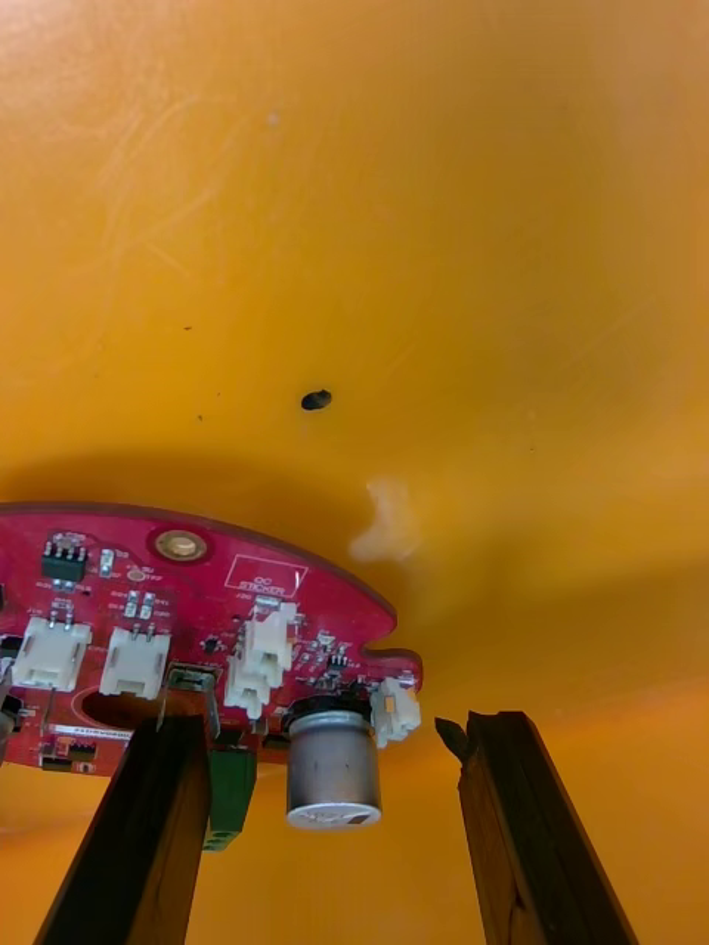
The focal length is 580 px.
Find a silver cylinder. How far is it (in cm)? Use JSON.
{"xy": [333, 770], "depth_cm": 9.3}
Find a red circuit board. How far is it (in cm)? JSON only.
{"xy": [203, 612], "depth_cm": 8.1}
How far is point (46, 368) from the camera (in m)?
0.072
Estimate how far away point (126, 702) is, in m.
0.103
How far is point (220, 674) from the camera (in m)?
0.093
